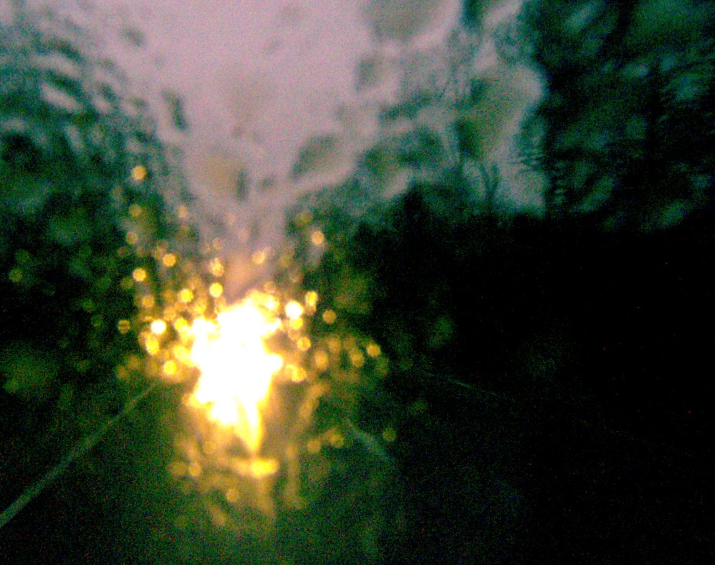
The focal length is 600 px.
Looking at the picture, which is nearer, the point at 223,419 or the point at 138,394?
the point at 223,419

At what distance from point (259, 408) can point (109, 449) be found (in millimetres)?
3220

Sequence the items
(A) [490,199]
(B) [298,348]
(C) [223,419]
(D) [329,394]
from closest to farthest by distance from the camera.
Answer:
(C) [223,419], (D) [329,394], (B) [298,348], (A) [490,199]

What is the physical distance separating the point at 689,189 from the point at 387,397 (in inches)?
508

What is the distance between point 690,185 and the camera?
64.9ft

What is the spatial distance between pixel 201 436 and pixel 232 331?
22.1m

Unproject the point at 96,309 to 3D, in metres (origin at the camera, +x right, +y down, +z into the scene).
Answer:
(-16.07, 1.59, 34.98)

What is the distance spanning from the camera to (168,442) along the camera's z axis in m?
7.38

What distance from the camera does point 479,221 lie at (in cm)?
4346

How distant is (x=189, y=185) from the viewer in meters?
58.8

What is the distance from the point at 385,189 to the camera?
54057 mm

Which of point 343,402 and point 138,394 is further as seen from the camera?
point 138,394

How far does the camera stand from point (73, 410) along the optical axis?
33.2 feet

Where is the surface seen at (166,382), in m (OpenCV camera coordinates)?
(-4.61, 2.42, 13.97)

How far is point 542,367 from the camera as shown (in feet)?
76.4

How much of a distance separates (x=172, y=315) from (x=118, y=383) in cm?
5825

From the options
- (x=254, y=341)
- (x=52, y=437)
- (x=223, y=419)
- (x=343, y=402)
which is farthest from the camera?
(x=254, y=341)

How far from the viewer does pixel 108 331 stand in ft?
114

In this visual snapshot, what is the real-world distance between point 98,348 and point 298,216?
51225 mm

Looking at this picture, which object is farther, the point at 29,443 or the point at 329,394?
the point at 329,394

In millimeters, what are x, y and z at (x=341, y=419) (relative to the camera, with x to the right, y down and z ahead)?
(-227, 2038, 8922)

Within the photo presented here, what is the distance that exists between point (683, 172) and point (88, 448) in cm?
1855

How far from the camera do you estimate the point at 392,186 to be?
52.6 meters
